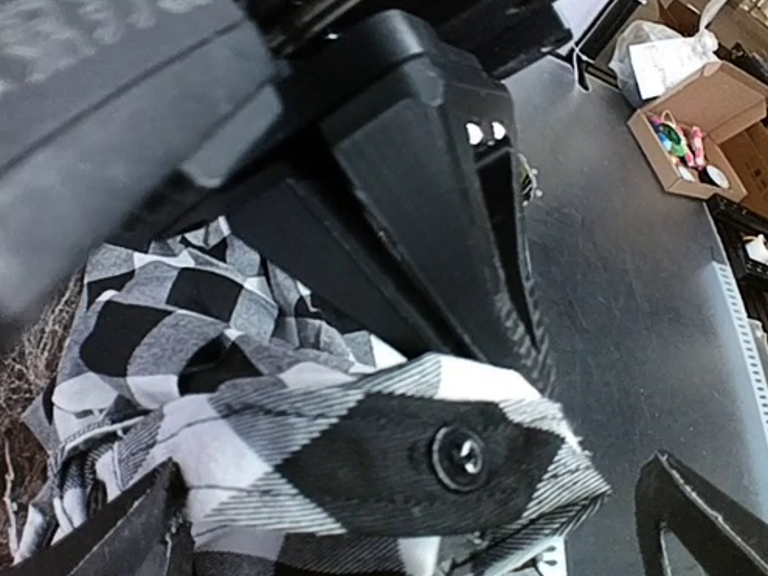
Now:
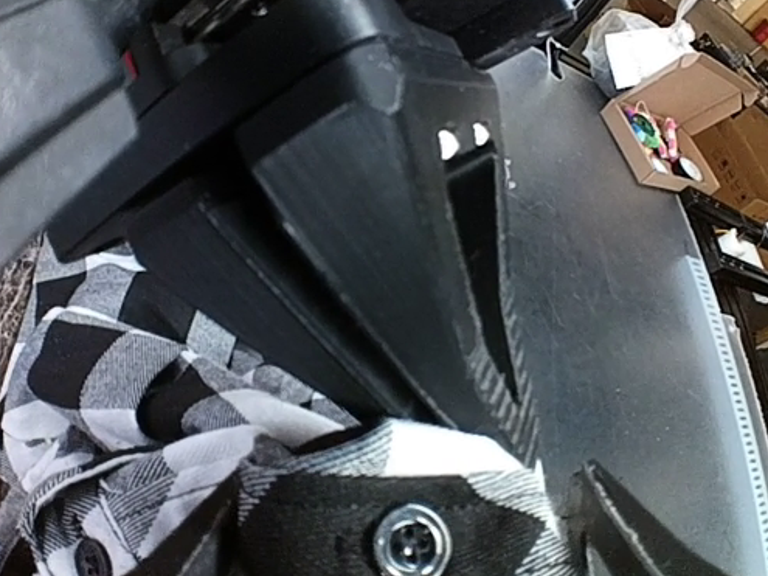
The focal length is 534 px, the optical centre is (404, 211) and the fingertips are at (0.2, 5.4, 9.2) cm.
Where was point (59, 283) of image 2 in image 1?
[109, 281]
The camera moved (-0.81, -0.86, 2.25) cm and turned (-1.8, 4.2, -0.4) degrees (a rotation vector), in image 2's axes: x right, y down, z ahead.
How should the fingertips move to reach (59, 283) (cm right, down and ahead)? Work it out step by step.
Match in image 1: (109, 281)
Lens distortion: too large to triangulate
Estimated depth ≈ 25.6 cm
Right of the camera ≈ -19.5 cm
Down from the camera ≈ 4.0 cm
From the fingertips = (right, down, depth) - fingertips = (-19.5, 4.0, 25.6) - (0.2, 5.4, 9.2) = (-19.7, -1.4, 16.4) cm
If I closed now, would that point be between the fingertips? no
